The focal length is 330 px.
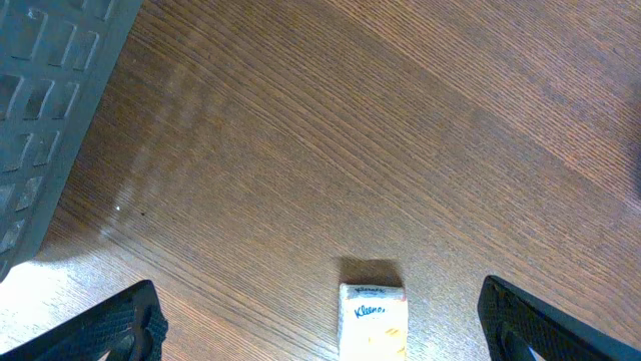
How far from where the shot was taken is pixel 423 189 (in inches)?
10.62

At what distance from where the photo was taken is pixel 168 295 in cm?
29.3

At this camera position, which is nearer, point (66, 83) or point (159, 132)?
point (66, 83)

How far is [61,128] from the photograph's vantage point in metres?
0.237

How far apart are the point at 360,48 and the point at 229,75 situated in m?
0.107

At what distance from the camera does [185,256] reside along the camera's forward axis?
28.7cm

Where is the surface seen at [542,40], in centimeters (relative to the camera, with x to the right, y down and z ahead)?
(17.2, -10.9, 25.0)

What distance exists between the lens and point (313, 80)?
0.857ft

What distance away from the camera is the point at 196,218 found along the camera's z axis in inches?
11.09

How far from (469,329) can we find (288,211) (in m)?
0.191

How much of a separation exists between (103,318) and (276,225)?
208mm

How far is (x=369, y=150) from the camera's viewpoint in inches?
10.52

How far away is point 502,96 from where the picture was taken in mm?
257

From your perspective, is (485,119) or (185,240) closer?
(485,119)

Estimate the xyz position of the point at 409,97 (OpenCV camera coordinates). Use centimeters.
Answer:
(7.1, -6.7, 26.0)

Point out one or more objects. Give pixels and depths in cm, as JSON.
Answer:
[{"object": "tissue pack", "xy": [373, 320], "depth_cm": 26.0}]

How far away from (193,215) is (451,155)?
8.77 inches
